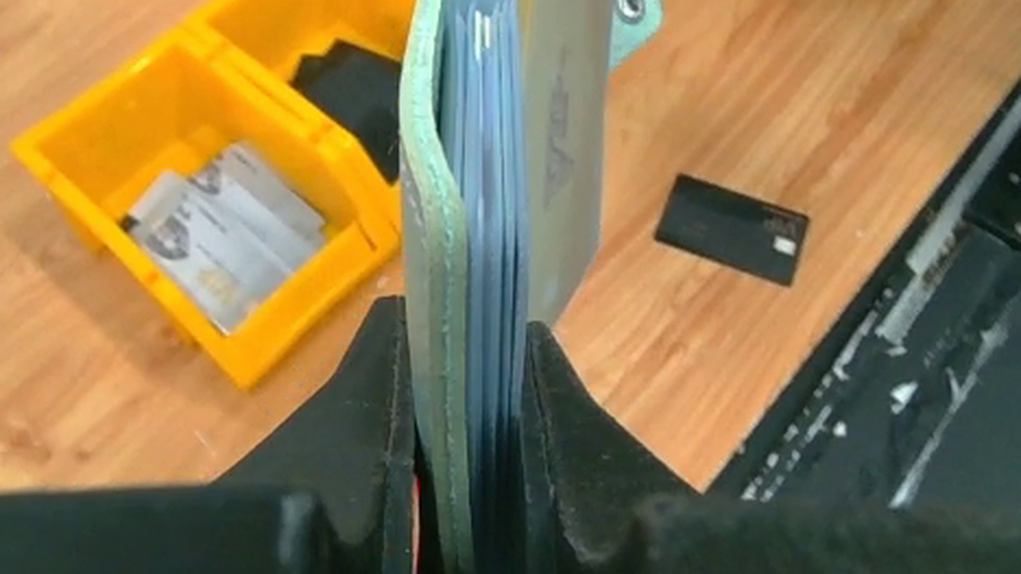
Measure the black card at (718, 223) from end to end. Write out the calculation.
True size ≈ 8.3 cm
Edges: (667, 206), (799, 252)
Size in the image = √((799 - 667)² + (252 - 206)²) = 140 px
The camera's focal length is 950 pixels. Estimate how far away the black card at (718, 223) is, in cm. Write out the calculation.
Distance = focal length × true size / size in the image = 950 × 8.3 / 140 = 56.3 cm
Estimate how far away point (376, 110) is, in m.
0.600
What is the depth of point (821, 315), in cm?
54.2
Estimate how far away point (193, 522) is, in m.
0.034
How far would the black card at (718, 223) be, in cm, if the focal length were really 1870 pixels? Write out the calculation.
Distance = focal length × true size / size in the image = 1870 × 8.3 / 140 = 110.9 cm
